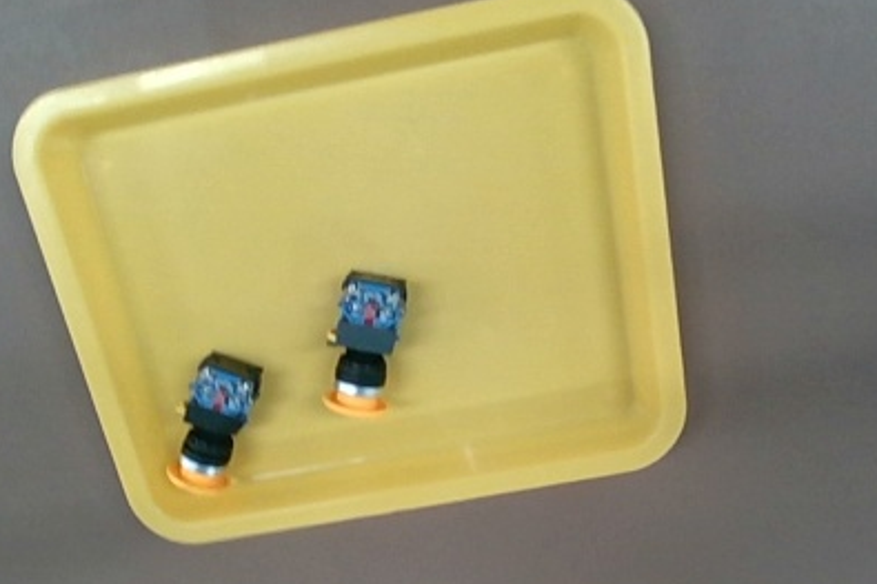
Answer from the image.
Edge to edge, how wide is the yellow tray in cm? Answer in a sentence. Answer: It measures about 33.7 centimetres.
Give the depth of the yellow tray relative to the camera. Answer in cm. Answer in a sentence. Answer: It's about 47.2 centimetres away.
